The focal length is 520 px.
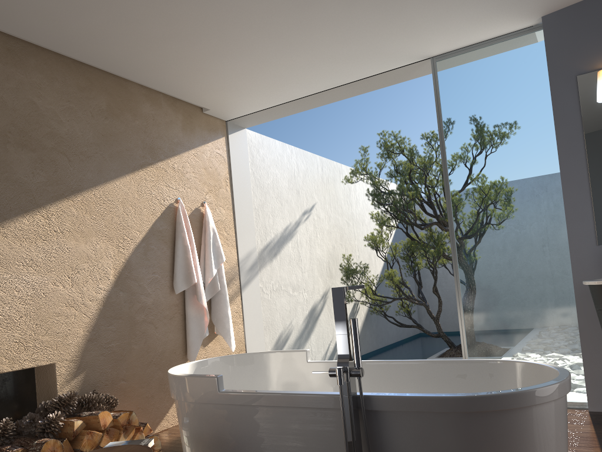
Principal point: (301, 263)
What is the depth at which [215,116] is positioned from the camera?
5490mm

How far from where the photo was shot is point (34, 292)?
3588 mm

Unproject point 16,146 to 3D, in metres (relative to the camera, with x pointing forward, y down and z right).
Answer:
(3.58, -0.81, -1.96)

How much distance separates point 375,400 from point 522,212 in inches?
107

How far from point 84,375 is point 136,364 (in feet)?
1.61

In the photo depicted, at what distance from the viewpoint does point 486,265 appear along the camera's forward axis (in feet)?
14.2

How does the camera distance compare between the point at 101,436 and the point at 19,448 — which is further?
the point at 101,436

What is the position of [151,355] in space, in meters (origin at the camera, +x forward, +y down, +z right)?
(4.42, 0.78, -1.27)

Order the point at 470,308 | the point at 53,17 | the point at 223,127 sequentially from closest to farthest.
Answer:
1. the point at 53,17
2. the point at 470,308
3. the point at 223,127

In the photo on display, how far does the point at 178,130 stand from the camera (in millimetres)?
5011

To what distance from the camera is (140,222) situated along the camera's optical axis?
4472 millimetres

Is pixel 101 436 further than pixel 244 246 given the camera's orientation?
No

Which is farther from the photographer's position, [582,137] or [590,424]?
[582,137]

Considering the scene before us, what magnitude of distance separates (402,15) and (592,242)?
216 centimetres

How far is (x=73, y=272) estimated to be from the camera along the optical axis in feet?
12.7

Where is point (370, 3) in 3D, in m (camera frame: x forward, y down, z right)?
(3.57, -1.78, 0.47)

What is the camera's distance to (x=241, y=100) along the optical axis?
5129 millimetres

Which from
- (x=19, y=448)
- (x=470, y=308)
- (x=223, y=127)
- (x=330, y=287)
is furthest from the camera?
(x=330, y=287)

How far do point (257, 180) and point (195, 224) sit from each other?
1273 millimetres

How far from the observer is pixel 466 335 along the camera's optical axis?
440 cm

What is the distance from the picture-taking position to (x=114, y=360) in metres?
4.09

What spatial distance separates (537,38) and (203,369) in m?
3.59

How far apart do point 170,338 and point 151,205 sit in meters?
1.19
